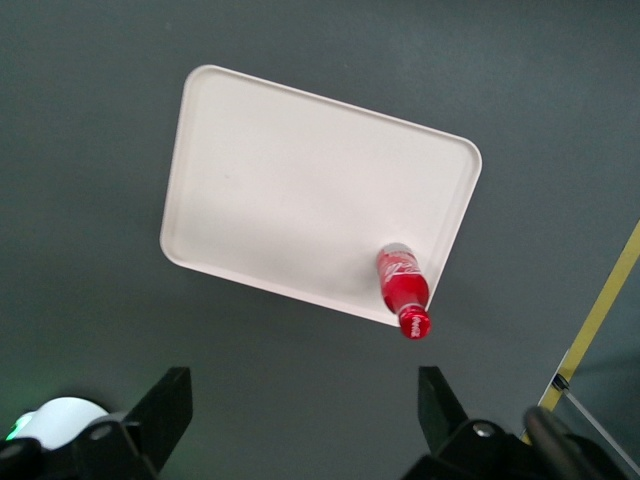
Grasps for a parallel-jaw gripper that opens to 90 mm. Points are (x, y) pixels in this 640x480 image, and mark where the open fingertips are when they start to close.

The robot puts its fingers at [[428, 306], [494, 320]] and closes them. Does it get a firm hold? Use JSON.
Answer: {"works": false, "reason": "finger_hits_object"}

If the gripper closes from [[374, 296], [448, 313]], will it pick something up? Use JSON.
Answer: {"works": true}

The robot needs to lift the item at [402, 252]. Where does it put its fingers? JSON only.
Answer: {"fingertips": [[383, 315], [432, 297]]}

